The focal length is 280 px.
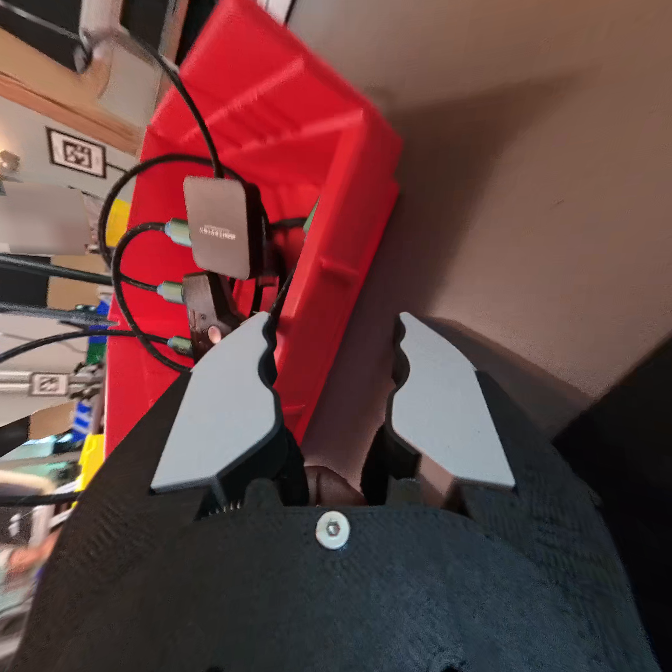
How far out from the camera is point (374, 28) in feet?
0.66

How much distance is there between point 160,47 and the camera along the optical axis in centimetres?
158.0

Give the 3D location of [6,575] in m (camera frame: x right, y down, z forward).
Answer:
(-3.741, 2.720, 3.201)

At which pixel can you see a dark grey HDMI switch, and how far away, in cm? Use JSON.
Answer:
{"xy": [218, 225], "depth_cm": 18.5}

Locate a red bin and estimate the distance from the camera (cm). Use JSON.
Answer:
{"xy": [269, 120], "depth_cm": 14.9}

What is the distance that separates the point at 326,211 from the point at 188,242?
14.4cm

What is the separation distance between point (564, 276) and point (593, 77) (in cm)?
7.3

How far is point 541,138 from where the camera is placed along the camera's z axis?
0.11m

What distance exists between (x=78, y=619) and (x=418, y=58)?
25.5 centimetres

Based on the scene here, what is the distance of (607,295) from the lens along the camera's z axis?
90 mm

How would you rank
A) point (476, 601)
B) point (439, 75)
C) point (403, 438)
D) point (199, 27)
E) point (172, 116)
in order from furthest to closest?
point (199, 27)
point (172, 116)
point (439, 75)
point (403, 438)
point (476, 601)

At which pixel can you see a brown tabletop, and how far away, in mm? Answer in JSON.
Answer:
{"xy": [509, 145], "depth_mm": 119}

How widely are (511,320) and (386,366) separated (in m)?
0.06

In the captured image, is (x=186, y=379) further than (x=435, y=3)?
No

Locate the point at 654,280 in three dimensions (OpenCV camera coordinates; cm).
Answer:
(9.3, -1.6, 8.3)

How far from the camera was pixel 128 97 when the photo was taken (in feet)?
12.44

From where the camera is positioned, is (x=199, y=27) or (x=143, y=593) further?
(x=199, y=27)

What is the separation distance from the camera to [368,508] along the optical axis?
53 millimetres

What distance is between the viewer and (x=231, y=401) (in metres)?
0.08

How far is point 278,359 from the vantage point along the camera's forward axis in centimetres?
13.4
